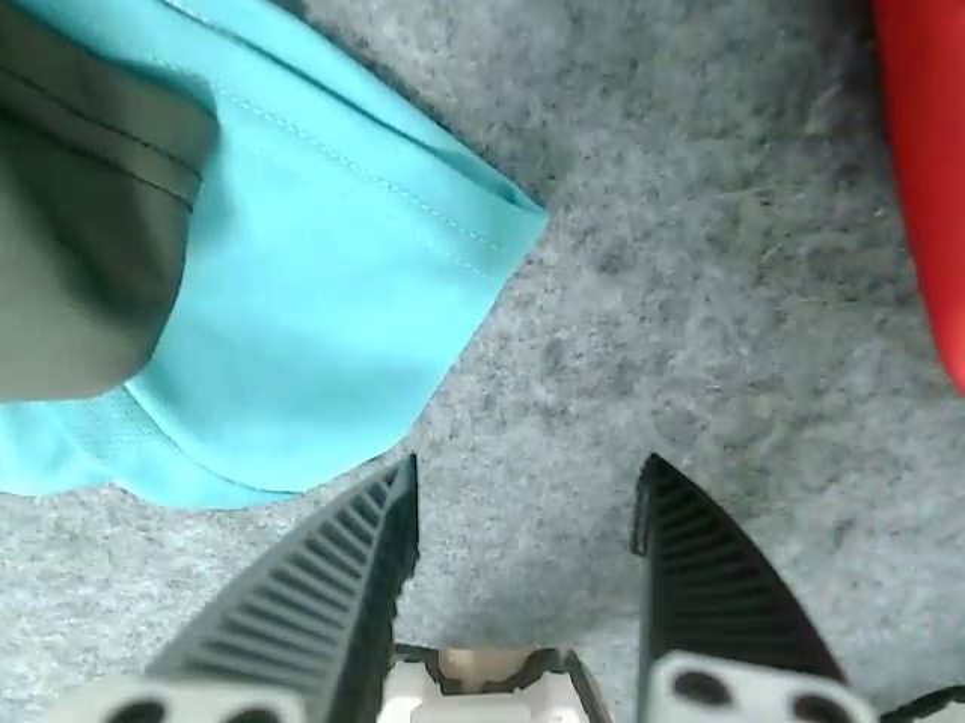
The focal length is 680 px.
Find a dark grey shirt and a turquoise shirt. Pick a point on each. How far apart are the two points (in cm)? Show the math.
Dark grey shirt: pixel (83, 243), depth ≈ 12.0 cm
Turquoise shirt: pixel (303, 288), depth ≈ 15.5 cm
Gap across the image ≈ 3.0 cm
Depth gap = 15.5 - 12.0 = 3.5 cm
Straight-line distance = √(gap across the image² + depth gap²) = √(3.0² + 3.5²) = 4.6 cm
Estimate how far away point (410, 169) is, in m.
0.14
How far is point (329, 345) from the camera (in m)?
0.16
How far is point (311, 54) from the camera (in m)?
0.13
